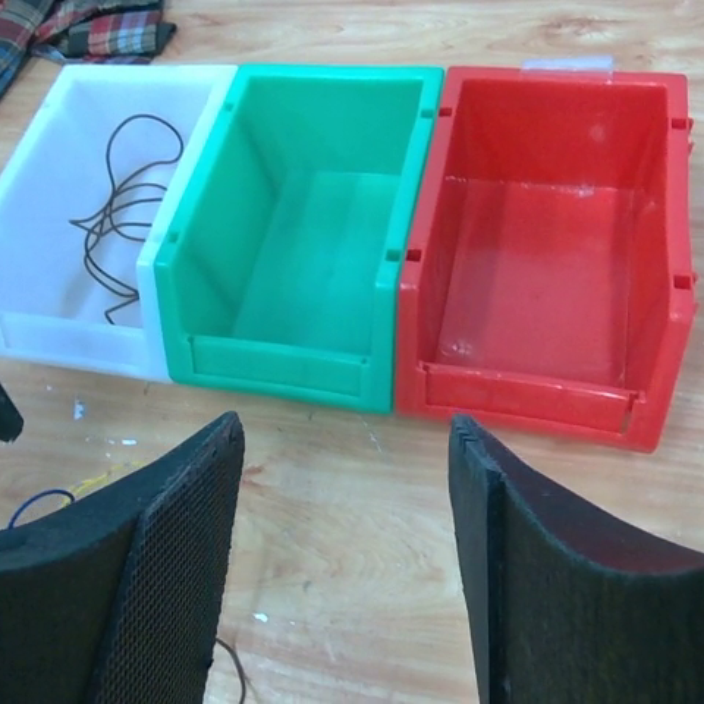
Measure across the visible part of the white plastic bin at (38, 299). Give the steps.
Real size: about 18.6 cm
Opposite edges: (53, 364), (117, 66)
Apparent size = sqrt((117 - 53)^2 + (364 - 66)^2) = 305 px
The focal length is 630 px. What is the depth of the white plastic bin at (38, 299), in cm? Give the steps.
Distance = focal length * real size / apparent size = 630 * 18.6 / 305 = 38.4 cm
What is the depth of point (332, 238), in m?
0.39
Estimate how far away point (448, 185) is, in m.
0.32
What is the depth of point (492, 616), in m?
0.10
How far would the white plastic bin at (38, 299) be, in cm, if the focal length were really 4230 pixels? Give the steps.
Distance = focal length * real size / apparent size = 4230 * 18.6 / 305 = 258.0 cm
